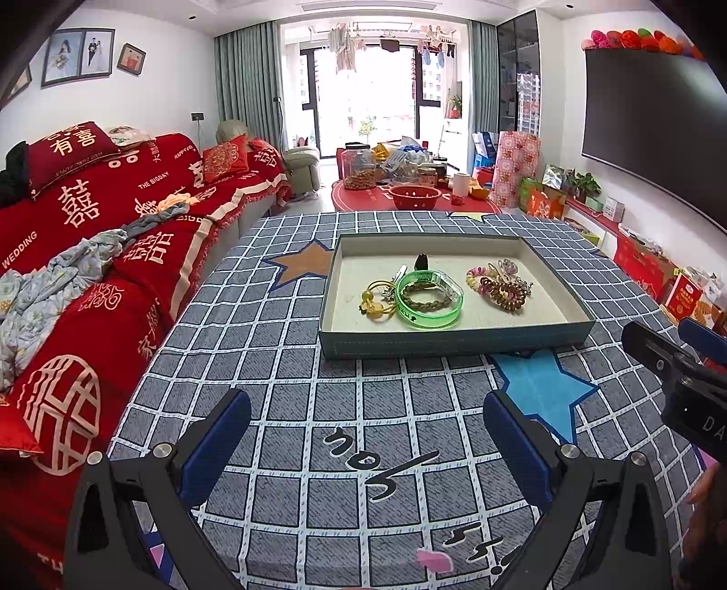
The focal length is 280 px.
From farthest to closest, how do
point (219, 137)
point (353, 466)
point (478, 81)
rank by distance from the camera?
point (478, 81), point (219, 137), point (353, 466)

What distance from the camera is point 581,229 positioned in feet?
5.123

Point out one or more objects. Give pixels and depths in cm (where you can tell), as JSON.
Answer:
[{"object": "braided bracelet", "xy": [423, 297]}, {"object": "bowl", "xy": [414, 195]}, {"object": "shallow teal box", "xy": [455, 339], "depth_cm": 23.8}, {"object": "red-covered sofa", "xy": [113, 297]}]

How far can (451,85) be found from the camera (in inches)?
126.36

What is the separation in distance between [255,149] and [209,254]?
159.1cm

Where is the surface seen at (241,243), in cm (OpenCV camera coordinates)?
(-23.5, -12.5, 47.7)

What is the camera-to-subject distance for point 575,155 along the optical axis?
1778 mm

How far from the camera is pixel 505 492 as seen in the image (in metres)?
0.147

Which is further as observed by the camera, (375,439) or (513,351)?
(513,351)

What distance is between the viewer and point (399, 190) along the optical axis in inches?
37.30

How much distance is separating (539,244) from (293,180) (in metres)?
2.354

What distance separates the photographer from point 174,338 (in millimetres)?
279

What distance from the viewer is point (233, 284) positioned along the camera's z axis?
371 mm

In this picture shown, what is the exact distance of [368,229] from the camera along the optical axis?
496 millimetres

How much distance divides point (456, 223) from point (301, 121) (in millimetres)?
4535

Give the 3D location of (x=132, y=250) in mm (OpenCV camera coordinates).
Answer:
(-902, -233, 781)

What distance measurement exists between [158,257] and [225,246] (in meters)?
0.469

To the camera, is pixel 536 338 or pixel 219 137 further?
pixel 219 137
